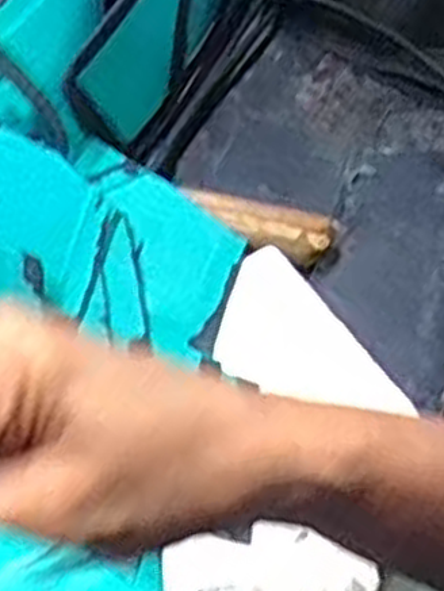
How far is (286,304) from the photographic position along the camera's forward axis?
47.2cm

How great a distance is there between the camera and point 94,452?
9.09 inches

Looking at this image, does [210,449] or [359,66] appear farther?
[359,66]

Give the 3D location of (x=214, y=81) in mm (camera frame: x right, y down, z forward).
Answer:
(-4, -119, 556)

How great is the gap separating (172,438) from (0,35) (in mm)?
253

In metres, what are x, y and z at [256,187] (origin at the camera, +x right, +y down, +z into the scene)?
(0.018, -0.057, 0.519)

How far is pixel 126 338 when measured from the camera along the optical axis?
43.2 centimetres

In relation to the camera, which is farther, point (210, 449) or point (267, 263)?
point (267, 263)

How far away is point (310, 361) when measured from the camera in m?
0.46

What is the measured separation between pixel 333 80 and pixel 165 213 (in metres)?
0.15

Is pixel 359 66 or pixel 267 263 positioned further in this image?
pixel 359 66

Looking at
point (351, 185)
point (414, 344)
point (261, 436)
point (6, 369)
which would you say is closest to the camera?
point (6, 369)

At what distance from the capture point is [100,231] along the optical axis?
0.44m

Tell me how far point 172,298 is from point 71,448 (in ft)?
0.73

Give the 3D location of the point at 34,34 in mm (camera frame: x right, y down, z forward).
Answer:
(-83, -116, 447)

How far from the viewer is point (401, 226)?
50.5 centimetres

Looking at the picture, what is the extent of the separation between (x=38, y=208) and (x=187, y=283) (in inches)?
2.95

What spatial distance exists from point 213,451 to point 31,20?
270mm

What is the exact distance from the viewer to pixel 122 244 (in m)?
0.45

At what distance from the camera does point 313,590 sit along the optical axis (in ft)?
1.24

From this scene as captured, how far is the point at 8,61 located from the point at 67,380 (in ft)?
0.79

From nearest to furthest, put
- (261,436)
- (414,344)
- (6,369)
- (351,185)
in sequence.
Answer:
(6,369) → (261,436) → (414,344) → (351,185)

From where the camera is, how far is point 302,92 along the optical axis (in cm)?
55.9
